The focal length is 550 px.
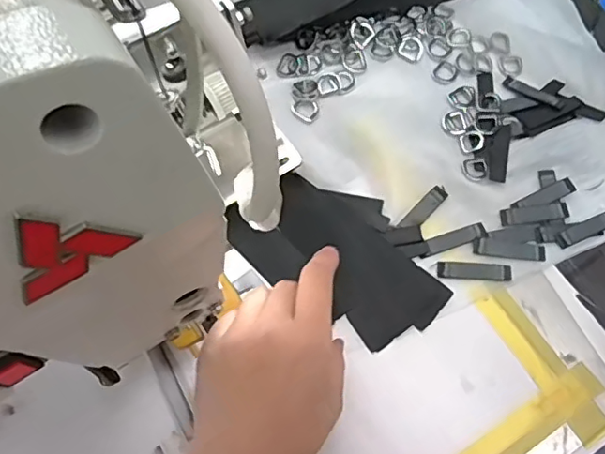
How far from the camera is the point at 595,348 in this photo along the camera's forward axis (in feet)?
1.120

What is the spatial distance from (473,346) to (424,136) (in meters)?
0.161

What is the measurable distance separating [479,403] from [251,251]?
7.31 inches

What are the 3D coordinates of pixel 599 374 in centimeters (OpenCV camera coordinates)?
(19.7, 9.7, 33.3)

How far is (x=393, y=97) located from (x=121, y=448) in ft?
1.008

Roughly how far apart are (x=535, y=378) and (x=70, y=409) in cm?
29.4

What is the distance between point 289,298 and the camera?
295 mm

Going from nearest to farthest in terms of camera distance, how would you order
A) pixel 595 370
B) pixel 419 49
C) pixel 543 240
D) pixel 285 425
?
pixel 285 425 < pixel 595 370 < pixel 543 240 < pixel 419 49

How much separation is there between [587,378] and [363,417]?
0.151m

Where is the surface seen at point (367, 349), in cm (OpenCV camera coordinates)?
(4.3, 8.1, 35.6)

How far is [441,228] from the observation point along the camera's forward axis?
1.253 feet

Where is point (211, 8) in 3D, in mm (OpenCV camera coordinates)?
(-22, -54, 153)

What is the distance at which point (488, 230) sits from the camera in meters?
0.379

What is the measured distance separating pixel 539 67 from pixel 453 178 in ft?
0.427

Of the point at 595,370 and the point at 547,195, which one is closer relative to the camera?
the point at 595,370

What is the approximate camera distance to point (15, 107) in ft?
0.459

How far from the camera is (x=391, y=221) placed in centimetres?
38.7

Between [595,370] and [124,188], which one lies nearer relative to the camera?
[124,188]

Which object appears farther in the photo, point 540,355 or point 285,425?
point 540,355

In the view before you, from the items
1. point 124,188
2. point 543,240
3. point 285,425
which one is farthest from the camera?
point 543,240

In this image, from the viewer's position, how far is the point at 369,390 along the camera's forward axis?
0.346m

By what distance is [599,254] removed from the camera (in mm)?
368

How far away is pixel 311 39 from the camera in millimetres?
457
